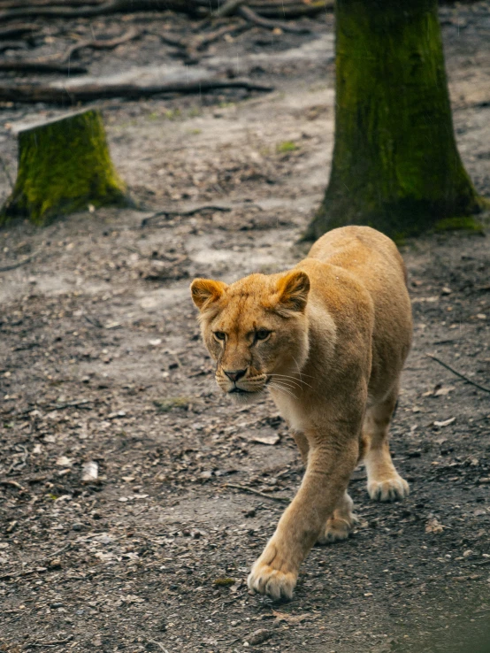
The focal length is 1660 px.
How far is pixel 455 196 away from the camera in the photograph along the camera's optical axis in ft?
53.2

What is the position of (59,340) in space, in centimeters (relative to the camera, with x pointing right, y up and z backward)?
(-165, -12, -1480)

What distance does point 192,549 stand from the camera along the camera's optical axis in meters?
9.07

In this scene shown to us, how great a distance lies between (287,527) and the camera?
311 inches

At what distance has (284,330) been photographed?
769 centimetres

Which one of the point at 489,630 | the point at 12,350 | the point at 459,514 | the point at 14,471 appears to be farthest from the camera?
the point at 12,350

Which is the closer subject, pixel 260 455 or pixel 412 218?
pixel 260 455

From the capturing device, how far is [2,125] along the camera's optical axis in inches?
1132

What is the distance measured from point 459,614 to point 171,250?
11.0 meters

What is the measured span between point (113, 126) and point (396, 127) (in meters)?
12.8

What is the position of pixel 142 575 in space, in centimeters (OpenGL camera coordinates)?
(-53, -130, -865)

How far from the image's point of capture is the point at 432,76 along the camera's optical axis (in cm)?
1572

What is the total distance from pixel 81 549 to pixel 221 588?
4.02ft

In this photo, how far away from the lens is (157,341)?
1455cm

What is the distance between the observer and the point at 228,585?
327 inches

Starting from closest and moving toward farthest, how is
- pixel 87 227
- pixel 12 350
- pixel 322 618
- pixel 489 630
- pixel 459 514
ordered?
pixel 489 630 < pixel 322 618 < pixel 459 514 < pixel 12 350 < pixel 87 227

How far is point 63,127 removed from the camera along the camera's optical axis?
64.1 feet

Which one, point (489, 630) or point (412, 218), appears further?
point (412, 218)

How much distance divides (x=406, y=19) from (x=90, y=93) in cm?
1403

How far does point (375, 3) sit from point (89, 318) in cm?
396

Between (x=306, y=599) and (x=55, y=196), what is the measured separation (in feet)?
41.1

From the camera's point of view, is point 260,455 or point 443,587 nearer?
point 443,587

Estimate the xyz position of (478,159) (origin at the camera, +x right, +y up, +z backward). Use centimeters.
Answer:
(285, 204, -2031)
